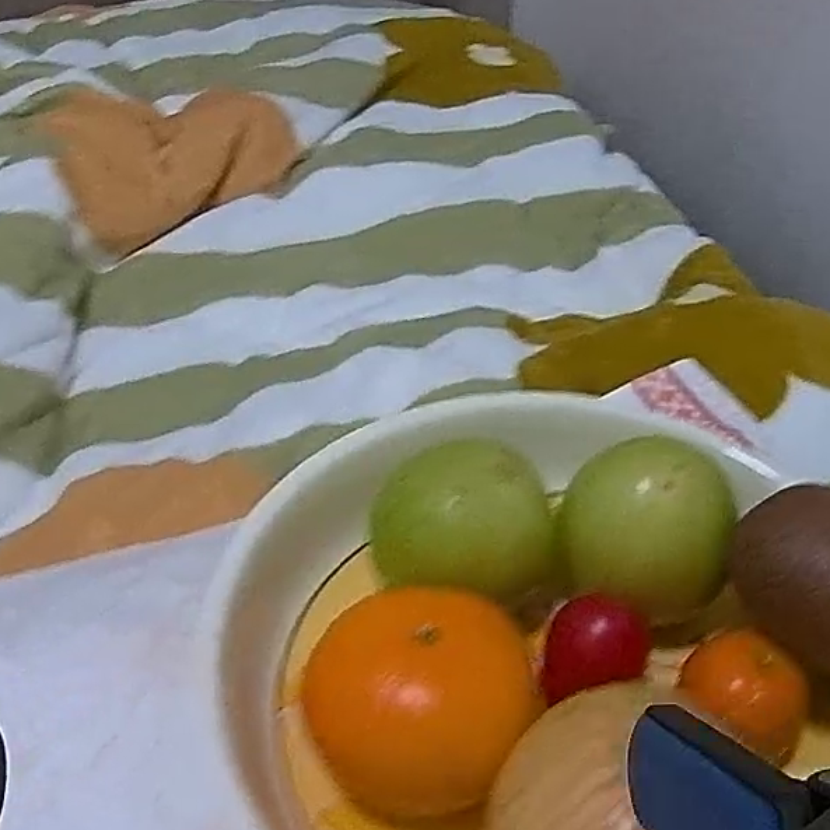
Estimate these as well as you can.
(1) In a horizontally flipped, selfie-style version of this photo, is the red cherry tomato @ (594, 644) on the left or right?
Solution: Left.
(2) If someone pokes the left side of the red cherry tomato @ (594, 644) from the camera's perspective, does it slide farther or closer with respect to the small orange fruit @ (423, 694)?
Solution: Farther.
